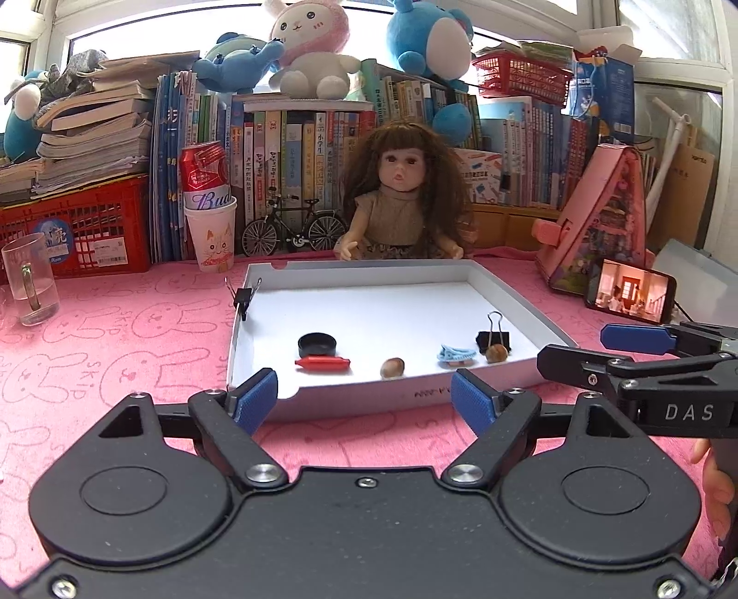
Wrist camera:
How far from the camera would you say the black binder clip at [493, 338] is? Round it.
The z-distance from the camera to the black binder clip at [493, 338] is 32 centimetres.

Quick one: depth of the red capsule at [322, 363]? Round it.
The red capsule at [322, 363] has a depth from the camera of 27 centimetres.

Which one is less deep in the scene, the point at [401, 435] or the doll at [403, 202]?
Of the point at [401, 435] and the doll at [403, 202], the shallower in depth is the point at [401, 435].

